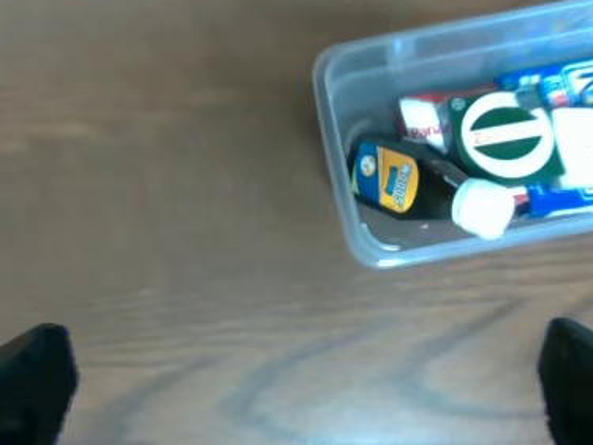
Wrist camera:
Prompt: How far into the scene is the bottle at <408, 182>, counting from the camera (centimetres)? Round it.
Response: 31 cm

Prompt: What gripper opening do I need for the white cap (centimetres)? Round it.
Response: 3 cm

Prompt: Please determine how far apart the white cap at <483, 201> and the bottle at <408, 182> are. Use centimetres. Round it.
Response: 5 cm

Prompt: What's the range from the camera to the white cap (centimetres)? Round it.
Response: 28 cm

